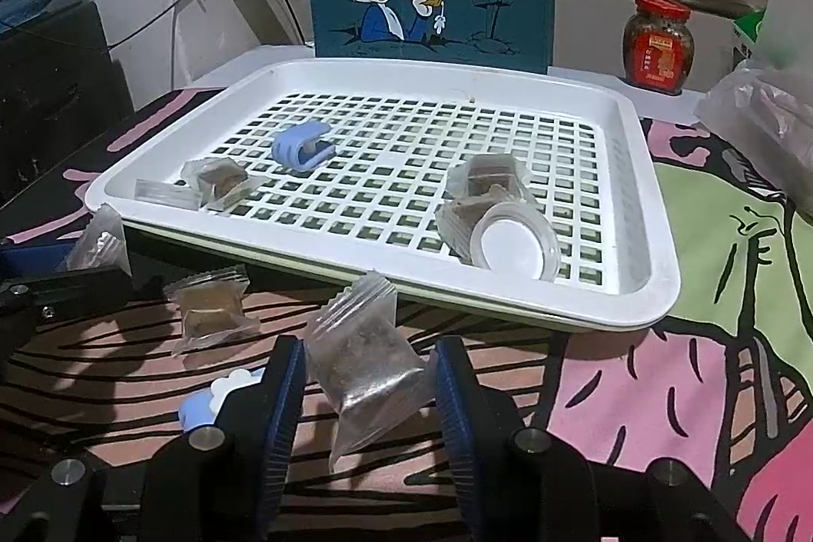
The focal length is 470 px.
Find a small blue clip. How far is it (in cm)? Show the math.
Pixel: (300, 147)
Opposite edges: (296, 125), (310, 169)
Apparent size = √((310 - 296)² + (169 - 125)²) = 46 px
True size ≈ 2.8 cm
Distance from the camera = focal length · true size / apparent size = 470 · 2.8 / 46 = 28.6 cm
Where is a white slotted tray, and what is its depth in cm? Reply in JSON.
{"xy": [402, 119], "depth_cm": 34.7}
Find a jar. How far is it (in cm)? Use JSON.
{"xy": [658, 46], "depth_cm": 39.7}
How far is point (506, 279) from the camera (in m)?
0.17
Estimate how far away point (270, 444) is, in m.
0.08
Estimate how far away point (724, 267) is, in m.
0.20
